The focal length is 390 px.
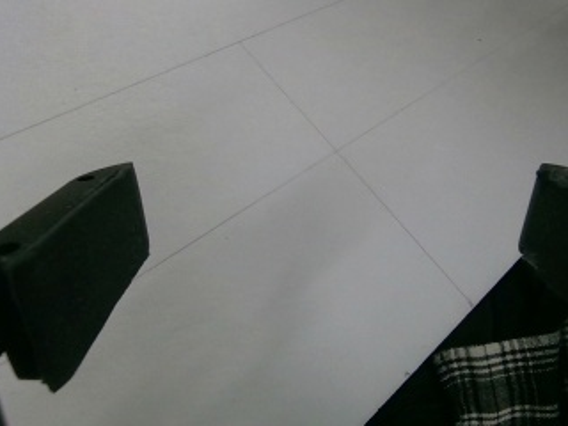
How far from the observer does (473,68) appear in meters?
0.26

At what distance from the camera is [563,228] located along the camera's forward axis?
7.4 centimetres

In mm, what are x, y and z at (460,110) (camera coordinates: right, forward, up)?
(114, 241, 66)

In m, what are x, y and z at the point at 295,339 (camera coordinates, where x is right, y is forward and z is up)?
(0.005, 0.169, -0.056)

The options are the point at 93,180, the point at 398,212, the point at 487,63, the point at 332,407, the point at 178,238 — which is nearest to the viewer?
the point at 93,180

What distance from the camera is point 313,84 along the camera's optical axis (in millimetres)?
231

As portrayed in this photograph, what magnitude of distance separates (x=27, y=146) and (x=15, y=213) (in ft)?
0.12

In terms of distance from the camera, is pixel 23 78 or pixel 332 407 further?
pixel 23 78

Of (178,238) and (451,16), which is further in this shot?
(451,16)

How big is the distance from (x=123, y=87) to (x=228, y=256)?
0.359 feet

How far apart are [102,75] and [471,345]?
0.834 ft

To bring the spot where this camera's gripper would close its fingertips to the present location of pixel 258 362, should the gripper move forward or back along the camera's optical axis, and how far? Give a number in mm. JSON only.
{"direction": "forward", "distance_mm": 56}

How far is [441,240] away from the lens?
7.87 inches

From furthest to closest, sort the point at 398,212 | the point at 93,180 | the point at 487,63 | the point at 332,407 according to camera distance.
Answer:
the point at 487,63, the point at 398,212, the point at 332,407, the point at 93,180

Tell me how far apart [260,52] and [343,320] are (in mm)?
164

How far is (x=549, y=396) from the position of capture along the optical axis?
0.674ft

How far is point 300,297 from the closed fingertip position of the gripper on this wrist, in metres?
0.08

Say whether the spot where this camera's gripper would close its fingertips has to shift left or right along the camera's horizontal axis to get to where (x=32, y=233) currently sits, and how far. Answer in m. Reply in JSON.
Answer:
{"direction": "left", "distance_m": 0.051}

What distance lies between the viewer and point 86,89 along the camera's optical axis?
8.14 inches

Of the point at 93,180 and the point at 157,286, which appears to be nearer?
the point at 93,180

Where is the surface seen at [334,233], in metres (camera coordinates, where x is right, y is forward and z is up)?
(0.026, 0.193, -0.010)

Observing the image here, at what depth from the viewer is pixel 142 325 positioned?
0.537 feet

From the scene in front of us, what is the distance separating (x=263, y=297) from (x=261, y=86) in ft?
0.40

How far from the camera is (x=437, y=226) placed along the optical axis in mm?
204

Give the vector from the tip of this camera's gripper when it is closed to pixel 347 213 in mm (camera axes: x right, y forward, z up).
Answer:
(21, 92, -5)

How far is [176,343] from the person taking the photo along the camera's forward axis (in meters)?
0.16

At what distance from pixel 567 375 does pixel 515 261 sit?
0.234ft
